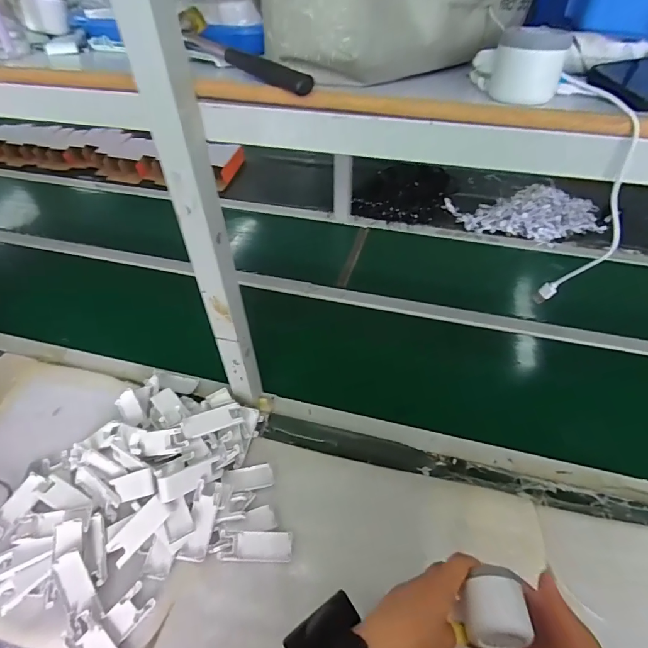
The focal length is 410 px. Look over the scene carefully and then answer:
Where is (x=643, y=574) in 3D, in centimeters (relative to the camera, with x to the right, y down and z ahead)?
(46.3, 36.3, 59.7)

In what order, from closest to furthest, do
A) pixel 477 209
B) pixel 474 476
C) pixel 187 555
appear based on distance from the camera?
1. pixel 187 555
2. pixel 474 476
3. pixel 477 209

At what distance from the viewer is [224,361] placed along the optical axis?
2.297 ft

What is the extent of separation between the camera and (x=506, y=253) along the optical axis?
1139mm

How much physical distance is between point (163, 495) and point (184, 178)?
44.2 cm

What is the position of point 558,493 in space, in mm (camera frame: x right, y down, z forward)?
(380, 275, 667)

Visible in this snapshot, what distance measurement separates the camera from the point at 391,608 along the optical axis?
0.37 meters

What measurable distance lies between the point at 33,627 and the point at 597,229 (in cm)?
147.7

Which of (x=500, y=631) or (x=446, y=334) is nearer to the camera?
(x=500, y=631)

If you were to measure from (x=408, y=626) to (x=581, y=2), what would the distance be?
64.4 cm

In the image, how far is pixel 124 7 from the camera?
362mm

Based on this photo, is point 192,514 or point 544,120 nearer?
point 544,120

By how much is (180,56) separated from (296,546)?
24.43 inches

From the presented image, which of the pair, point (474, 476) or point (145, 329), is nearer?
point (474, 476)

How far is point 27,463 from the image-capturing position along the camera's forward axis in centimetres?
68.9

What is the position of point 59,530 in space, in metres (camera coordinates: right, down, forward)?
(-0.383, 0.299, 0.596)

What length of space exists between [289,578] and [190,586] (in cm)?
13.5

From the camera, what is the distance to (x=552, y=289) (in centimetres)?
46.9

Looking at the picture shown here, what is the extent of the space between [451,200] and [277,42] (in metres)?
0.96

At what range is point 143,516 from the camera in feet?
1.97

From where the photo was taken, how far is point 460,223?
1222 millimetres

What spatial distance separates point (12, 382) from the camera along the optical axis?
842mm

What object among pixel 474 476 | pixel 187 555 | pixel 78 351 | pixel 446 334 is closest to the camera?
pixel 187 555
